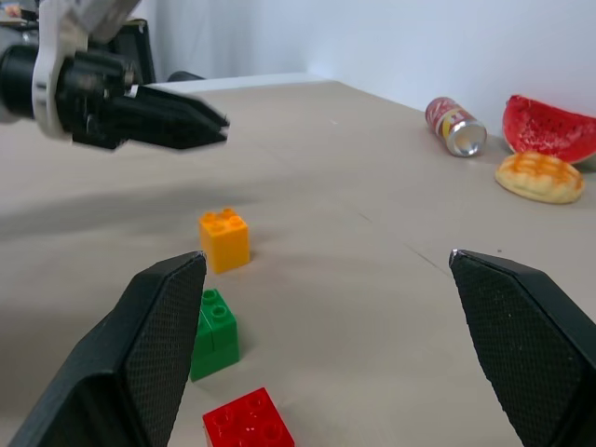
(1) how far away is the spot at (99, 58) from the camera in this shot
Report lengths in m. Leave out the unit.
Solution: 0.247
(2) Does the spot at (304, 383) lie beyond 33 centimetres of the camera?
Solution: nope
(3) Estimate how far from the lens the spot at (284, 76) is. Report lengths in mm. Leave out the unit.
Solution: 939
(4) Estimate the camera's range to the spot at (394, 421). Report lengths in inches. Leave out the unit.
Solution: 7.8
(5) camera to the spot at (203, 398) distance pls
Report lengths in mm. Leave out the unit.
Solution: 210
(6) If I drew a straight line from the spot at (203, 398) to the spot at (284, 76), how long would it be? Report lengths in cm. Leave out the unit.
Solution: 87.1
